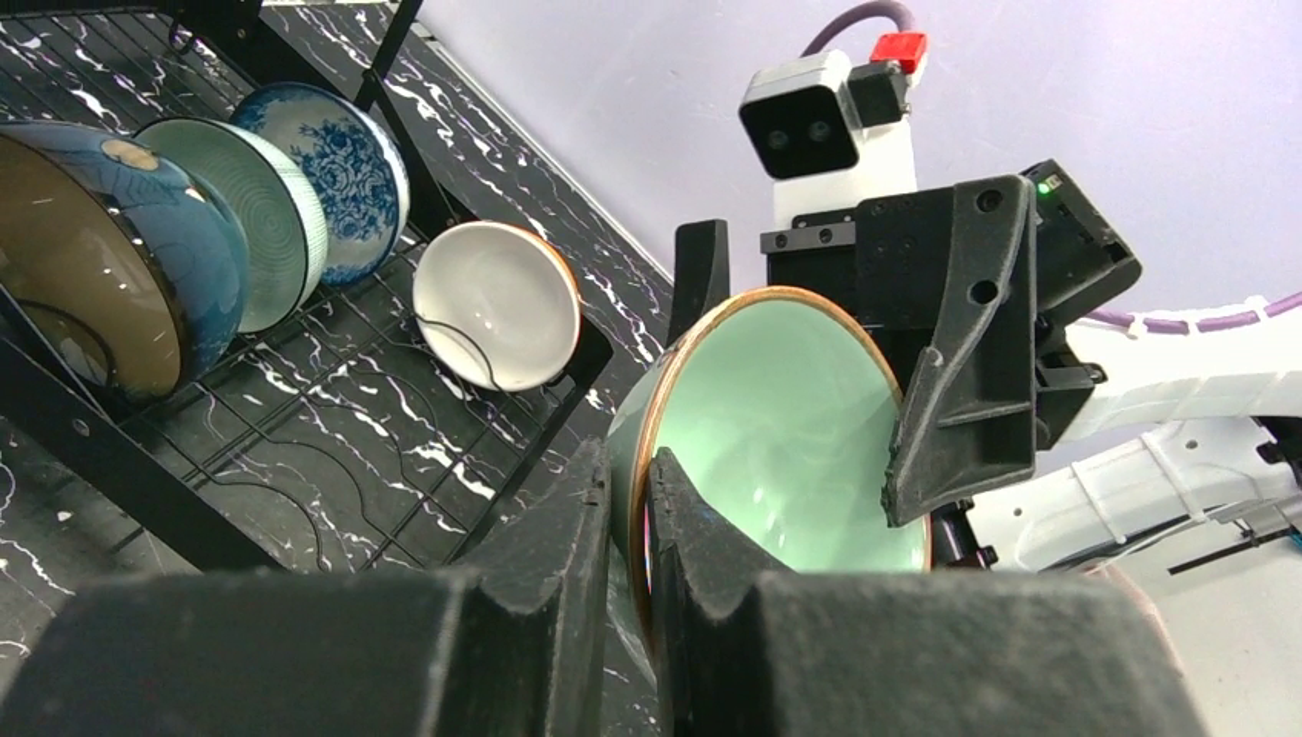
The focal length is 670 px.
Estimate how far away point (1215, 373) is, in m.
0.354
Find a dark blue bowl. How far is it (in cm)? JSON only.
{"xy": [123, 246], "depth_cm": 24.5}
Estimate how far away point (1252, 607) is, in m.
2.194
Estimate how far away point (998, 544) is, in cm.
51.2
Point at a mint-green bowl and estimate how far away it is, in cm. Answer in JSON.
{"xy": [766, 398], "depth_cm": 18.7}
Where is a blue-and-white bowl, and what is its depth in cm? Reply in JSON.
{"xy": [300, 115], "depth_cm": 40.5}
